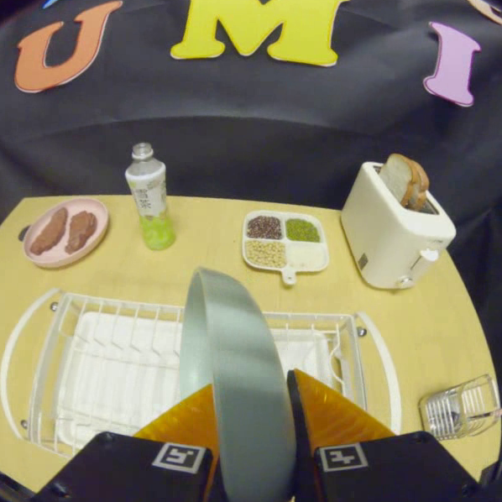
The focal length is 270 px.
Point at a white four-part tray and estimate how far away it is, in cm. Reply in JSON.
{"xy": [284, 242], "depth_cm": 53.1}
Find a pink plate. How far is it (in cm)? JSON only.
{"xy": [65, 231], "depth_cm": 46.4}
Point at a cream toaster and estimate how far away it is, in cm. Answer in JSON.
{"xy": [394, 229], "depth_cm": 38.3}
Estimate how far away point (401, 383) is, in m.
0.355
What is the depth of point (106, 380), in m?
0.288
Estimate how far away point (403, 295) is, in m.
0.487
